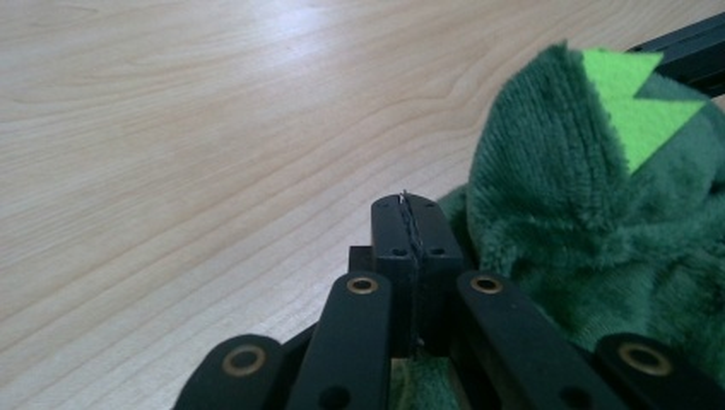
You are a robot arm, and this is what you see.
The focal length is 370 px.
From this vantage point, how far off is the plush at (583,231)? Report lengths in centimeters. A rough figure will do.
The camera is 10 centimeters from the plush at (583,231).
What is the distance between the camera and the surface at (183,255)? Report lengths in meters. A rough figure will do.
About 0.15 meters.
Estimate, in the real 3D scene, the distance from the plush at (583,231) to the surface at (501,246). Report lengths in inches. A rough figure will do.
About 1 inch.
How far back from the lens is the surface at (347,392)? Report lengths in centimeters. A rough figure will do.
Estimated at 5 centimeters.
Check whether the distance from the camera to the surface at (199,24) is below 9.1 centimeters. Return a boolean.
False
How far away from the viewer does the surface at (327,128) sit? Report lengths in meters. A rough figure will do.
Estimated at 0.20 meters.
